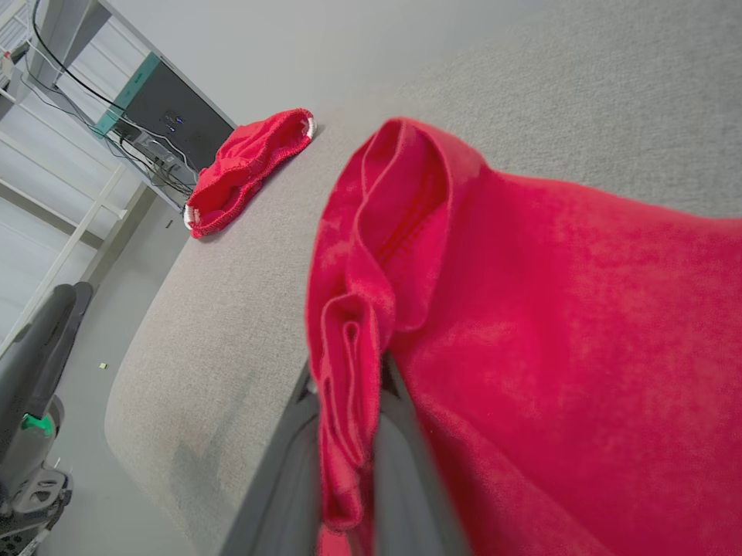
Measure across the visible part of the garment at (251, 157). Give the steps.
True size ≈ 18.8 cm
Edge pixels: (185, 224), (300, 108)
Size in the image = √((300 − 185)² + (224 − 108)²) = 163 px
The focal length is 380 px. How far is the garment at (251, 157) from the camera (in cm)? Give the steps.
Depth = focal length × true size / size in the image = 380 × 18.8 / 163 = 43.8 cm
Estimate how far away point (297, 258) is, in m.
0.316
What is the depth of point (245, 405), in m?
0.280
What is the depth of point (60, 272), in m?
2.161
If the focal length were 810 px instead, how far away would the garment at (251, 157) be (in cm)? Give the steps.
Depth = focal length × true size / size in the image = 810 × 18.8 / 163 = 93.4 cm
